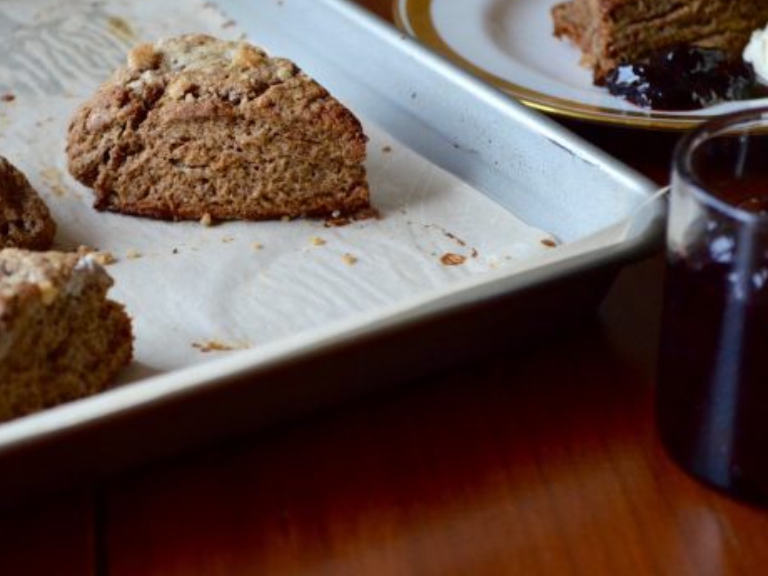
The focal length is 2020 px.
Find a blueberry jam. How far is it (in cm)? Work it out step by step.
Position in the image: (683, 79)
Edge pixels: (605, 82), (753, 75)
Size in pixels = √((753 − 605)² + (82 − 75)²) = 148 px
True size ≈ 4.8 cm
Depth = focal length × true size / size in pixels = 2020 × 4.8 / 148 = 65.5 cm
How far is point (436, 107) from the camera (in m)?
0.621
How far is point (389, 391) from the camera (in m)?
0.524
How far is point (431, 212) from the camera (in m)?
0.597
